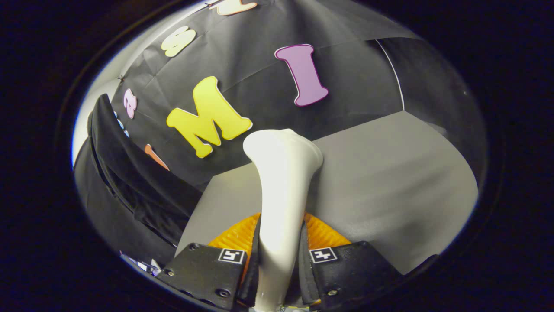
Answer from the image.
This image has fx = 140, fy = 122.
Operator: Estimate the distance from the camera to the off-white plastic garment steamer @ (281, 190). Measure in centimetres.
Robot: 11.2 cm
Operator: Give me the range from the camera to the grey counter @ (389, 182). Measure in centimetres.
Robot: 10.7 cm
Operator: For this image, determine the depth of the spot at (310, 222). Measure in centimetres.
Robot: 11.3 cm
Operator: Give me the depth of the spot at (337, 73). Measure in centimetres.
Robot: 41.7 cm
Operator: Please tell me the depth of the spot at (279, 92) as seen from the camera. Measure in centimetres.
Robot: 49.3 cm
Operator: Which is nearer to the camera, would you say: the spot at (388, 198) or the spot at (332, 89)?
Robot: the spot at (388, 198)
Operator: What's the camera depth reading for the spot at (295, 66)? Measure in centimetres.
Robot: 42.2 cm
